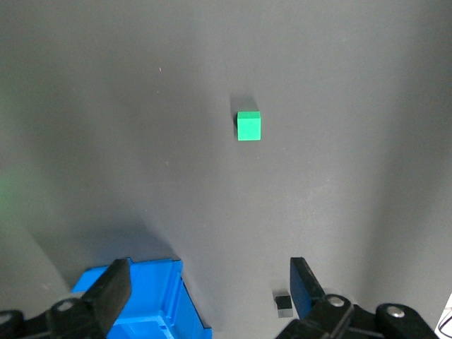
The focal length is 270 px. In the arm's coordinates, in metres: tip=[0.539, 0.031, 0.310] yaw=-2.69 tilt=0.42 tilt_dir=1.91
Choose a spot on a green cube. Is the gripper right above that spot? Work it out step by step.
Green cube: at (249, 126)
Where the gripper would land: (229, 116)
Gap right in the picture ≈ 0.030 m
Gap up in the picture ≈ -0.006 m
Picture right, in the arm's axes = (cos(yaw), sin(yaw)) = (cos(-2.69), sin(-2.69)) = (-0.900, -0.436)
Picture up, in the arm's axes = (-sin(yaw), cos(yaw)) = (0.436, -0.900)
Move = gap right × picture right + gap up × picture up = 0.030 × (-0.900, -0.436) + (-0.006) × (0.436, -0.900) = (-0.030, -0.008) m
Target = tip + move = (0.539, 0.031) + (-0.030, -0.008) = (0.509, 0.023) m
Distance to move = √((-0.030)² + (-0.008)²) = 0.031 m
Lined up (within 0.02 m)? 0.031 ≥ 0.02, so no
